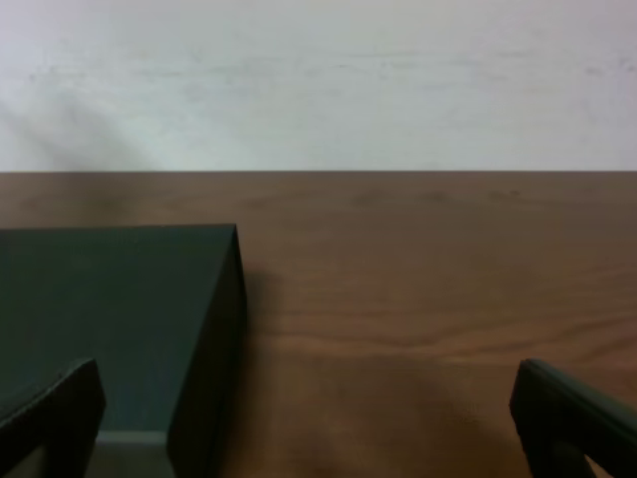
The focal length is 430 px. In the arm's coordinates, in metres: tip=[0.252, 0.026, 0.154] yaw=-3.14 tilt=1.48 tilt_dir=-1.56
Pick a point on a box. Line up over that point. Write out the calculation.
Box: pixel (82, 306)
Going straight down, the gripper lands: below the picture
Gap right in the picture ~ -0.141 m
Gap up in the picture ~ 0.136 m
Picture right, in the arm's axes = (cos(yaw), sin(yaw)) = (cos(-3.14), sin(-3.14)) = (-1.000, -0.002)
Picture up, in the arm's axes = (-sin(yaw), cos(yaw)) = (0.002, -1.000)
Move = gap right * picture right + gap up * picture up = -0.141 * (-1.000, -0.002) + 0.136 * (0.002, -1.000) = (0.141, -0.136) m
Target = tip + move = (0.252, 0.026) + (0.141, -0.136) = (0.393, -0.110) m
Length of the move = sqrt(0.141**2 + (-0.136)**2) = 0.196 m
Lined up already (within 0.02 m)? 0.196 >= 0.02, so no
